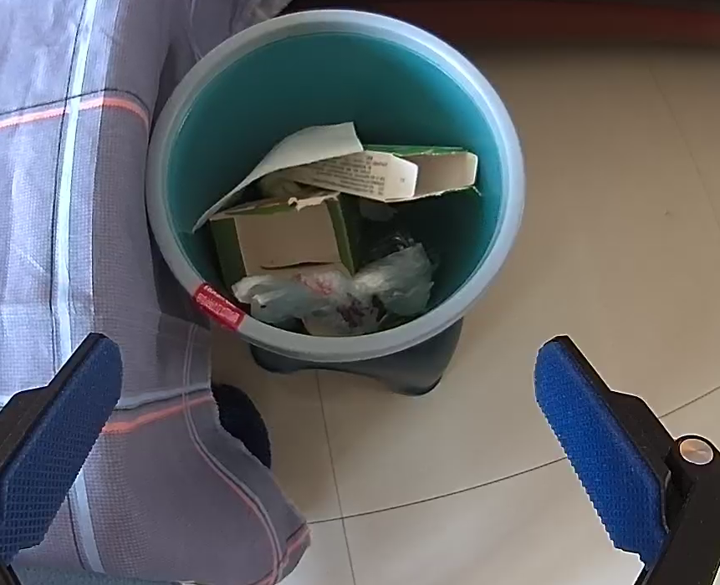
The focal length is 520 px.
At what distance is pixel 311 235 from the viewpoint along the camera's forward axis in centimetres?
35.8

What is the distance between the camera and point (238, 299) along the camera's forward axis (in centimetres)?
29.5

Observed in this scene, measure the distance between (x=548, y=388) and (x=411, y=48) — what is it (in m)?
0.287

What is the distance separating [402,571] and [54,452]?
68.5 centimetres

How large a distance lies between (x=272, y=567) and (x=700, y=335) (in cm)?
79.5

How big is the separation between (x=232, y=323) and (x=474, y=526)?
0.564m

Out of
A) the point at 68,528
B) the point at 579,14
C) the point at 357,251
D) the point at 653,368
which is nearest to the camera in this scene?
the point at 68,528

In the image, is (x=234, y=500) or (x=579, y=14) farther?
(x=579, y=14)

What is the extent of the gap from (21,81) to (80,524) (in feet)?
0.794

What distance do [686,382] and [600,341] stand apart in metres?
0.197

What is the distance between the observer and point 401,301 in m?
0.368

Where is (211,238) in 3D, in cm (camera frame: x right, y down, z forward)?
(-10.9, -3.8, 36.8)

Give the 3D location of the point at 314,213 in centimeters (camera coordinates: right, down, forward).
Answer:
(-3.1, -5.5, 35.3)

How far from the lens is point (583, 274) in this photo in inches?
30.37

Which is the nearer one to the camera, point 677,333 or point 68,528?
point 68,528

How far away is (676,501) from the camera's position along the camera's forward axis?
66 mm

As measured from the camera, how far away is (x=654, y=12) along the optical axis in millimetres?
642

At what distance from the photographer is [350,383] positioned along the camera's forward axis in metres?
0.703

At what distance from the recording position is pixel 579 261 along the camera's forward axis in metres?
0.775

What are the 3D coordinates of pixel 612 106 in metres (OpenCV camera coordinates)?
(0.494, -0.335, 0.855)

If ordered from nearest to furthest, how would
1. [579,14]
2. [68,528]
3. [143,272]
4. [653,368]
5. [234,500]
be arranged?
[68,528] → [143,272] → [234,500] → [579,14] → [653,368]

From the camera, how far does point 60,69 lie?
0.771ft

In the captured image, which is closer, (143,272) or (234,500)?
(143,272)
